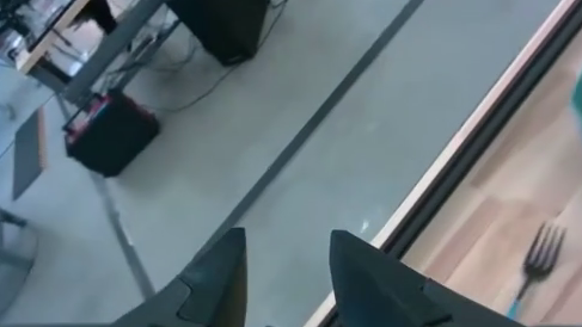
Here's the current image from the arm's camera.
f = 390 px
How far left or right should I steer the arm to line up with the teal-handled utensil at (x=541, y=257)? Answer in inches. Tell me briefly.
10.4 inches to the right.
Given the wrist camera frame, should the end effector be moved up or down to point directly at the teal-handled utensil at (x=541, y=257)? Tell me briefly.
It's down.
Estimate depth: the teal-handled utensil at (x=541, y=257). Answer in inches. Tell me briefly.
Estimated at 14.4 inches.
